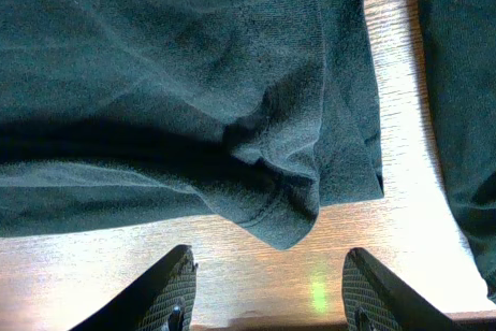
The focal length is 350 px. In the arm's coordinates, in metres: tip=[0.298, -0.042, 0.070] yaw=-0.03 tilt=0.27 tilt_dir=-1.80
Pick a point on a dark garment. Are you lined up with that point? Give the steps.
Dark garment: pixel (242, 84)
Going straight down, the gripper lands at: (276, 141)
Offset right in the image ≈ -0.013 m
Offset up in the image ≈ 0.023 m
Image right, in the arm's axes = (cos(yaw), sin(yaw)) = (cos(-0.03), sin(-0.03)) = (1.000, -0.030)
Image up, in the arm's axes = (-sin(yaw), cos(yaw)) = (0.030, 1.000)
Move = offset right × image right + offset up × image up = -0.013 × (1.000, -0.030) + 0.023 × (0.030, 1.000) = (-0.012, 0.023) m
New position = tip + move = (0.298, -0.042) + (-0.012, 0.023) = (0.286, -0.019) m
Distance to move = √((-0.012)² + 0.023²) = 0.026 m
Lined up (within 0.02 m)? 0.026 ≥ 0.02, so no
